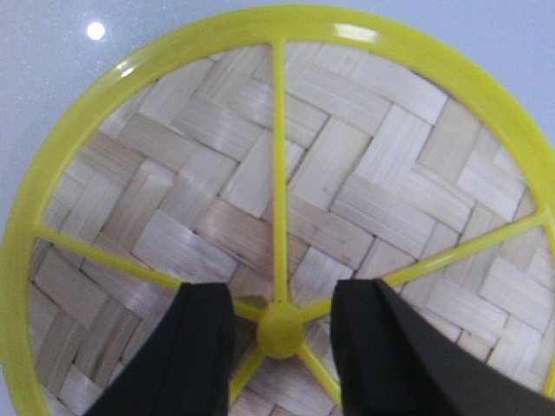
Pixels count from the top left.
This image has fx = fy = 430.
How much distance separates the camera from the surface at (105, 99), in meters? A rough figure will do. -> Maybe 0.16 meters.
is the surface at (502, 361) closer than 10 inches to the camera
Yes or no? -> yes
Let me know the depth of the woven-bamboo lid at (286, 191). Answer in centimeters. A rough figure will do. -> About 14 centimeters from the camera.
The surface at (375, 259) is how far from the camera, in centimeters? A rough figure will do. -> Estimated at 14 centimeters.
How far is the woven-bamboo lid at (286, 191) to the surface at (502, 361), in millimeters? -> roughly 93 millimeters
